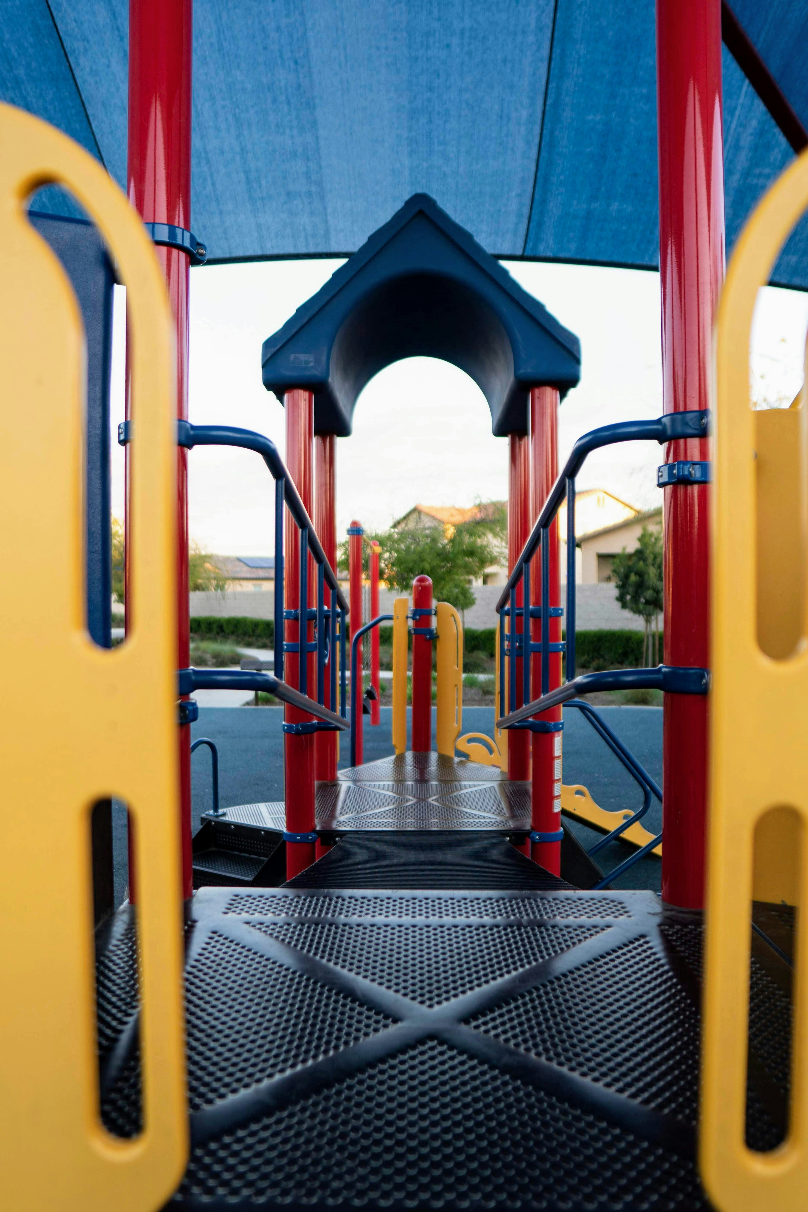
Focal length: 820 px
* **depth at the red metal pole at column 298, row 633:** 2686 mm
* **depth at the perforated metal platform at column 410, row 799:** 3207 mm
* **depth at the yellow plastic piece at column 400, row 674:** 4784 mm
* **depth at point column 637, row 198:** 4355 mm
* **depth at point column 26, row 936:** 1113 mm
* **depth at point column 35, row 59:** 3685 mm
